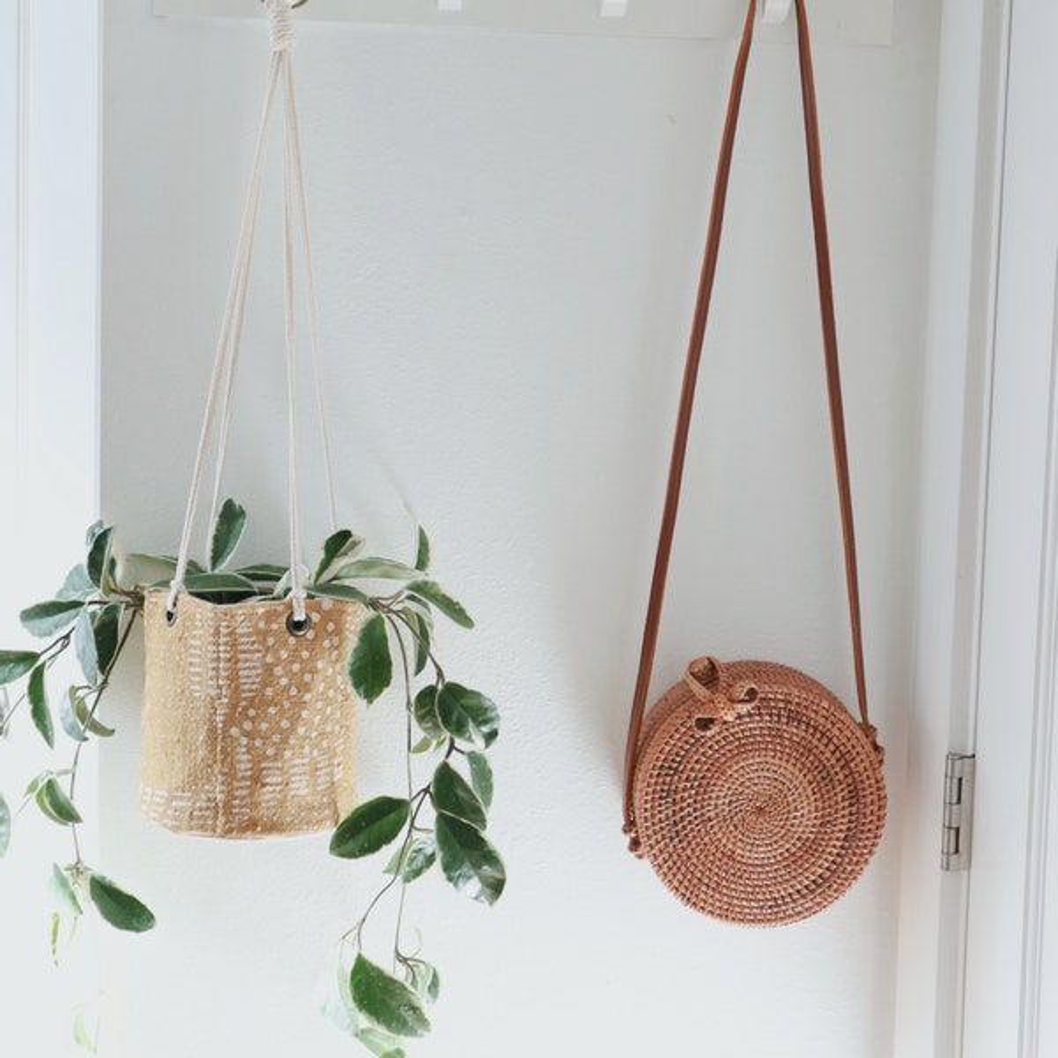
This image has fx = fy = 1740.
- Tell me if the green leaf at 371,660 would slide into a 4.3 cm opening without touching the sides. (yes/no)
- Yes
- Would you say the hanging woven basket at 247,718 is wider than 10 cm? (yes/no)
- Yes
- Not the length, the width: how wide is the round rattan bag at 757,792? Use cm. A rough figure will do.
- 20 cm
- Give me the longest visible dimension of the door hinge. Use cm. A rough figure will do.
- 9 cm
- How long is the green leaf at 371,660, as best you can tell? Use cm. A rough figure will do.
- 7 cm
